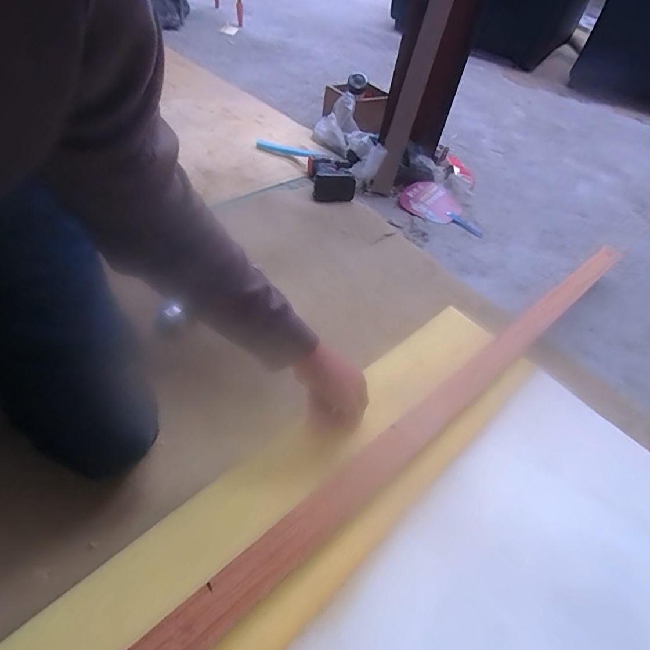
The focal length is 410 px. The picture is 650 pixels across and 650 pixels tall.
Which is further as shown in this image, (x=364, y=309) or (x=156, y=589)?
(x=364, y=309)

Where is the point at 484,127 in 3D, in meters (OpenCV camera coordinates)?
(0.686, -0.848, 1.739)

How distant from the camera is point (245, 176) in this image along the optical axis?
46.39 inches

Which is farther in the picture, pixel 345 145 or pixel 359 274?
pixel 345 145

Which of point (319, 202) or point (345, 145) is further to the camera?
point (345, 145)

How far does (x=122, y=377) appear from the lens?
0.58m

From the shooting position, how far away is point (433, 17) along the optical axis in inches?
43.92

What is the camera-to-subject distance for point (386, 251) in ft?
3.42

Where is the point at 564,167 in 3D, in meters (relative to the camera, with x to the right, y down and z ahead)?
(0.930, -0.612, 1.573)

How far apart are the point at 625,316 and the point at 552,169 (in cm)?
79.7

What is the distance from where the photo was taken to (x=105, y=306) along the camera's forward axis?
555mm

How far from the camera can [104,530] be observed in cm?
53.5

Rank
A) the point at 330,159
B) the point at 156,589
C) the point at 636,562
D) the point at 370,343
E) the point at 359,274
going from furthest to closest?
the point at 330,159, the point at 359,274, the point at 370,343, the point at 636,562, the point at 156,589

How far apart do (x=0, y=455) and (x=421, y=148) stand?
1334 millimetres

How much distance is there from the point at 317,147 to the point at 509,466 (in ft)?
3.69

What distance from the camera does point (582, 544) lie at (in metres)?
0.56

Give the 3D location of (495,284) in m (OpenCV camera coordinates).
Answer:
(0.432, -0.102, 1.024)

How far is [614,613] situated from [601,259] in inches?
32.02

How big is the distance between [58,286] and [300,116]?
1297 millimetres

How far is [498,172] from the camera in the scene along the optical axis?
1486 millimetres

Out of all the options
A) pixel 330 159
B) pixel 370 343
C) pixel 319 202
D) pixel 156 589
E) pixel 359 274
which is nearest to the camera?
pixel 156 589

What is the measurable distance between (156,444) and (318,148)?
1.09 meters

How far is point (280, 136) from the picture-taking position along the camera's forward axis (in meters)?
1.42
